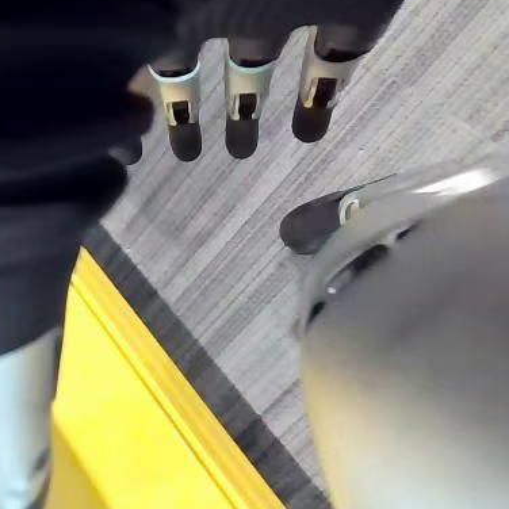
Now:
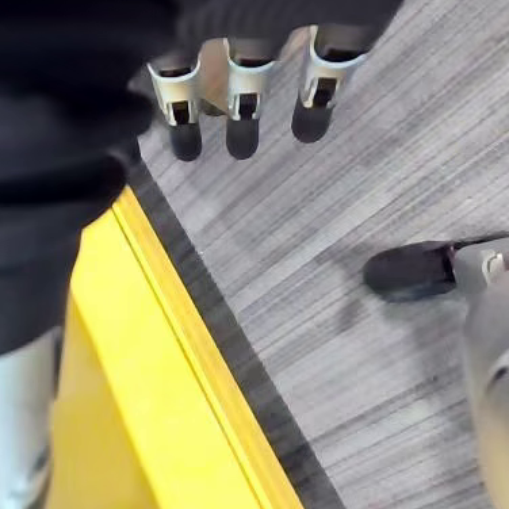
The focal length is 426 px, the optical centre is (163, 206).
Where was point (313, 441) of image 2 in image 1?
[263, 414]
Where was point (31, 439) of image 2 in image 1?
on the gripper
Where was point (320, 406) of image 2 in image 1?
[264, 376]
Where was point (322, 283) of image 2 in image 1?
[248, 255]
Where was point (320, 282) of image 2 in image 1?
[245, 254]
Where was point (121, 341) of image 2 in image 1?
hidden
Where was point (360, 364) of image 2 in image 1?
[294, 326]
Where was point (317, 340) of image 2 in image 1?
[251, 312]
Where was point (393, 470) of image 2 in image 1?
hidden
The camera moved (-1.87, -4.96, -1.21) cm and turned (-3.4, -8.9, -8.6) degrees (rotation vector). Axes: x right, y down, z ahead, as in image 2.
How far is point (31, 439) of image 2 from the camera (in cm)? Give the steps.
Same point in image 1: it moves with the camera, so can't triangulate
Depth by eye ≈ 7.7 cm
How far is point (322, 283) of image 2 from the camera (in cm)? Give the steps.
Same point in image 1: (248, 255)
Lens distortion: small
Corrected for the turn = (248, 255) rotated by (3.4, 8.9, 8.6) degrees = (312, 249)
Shift in y = 249 - 283 = -34 px
Pixels from centre = 249 - 206 = 43 px
Depth = (focal length · move down - pixels from centre · move ahead) / shift = (426 · (-4.96) - 43 · (-1.21)) / (-34) = (-2112.96 - (-52.03)) / (-34) = -2060.93 / (-34) = 60.6 cm
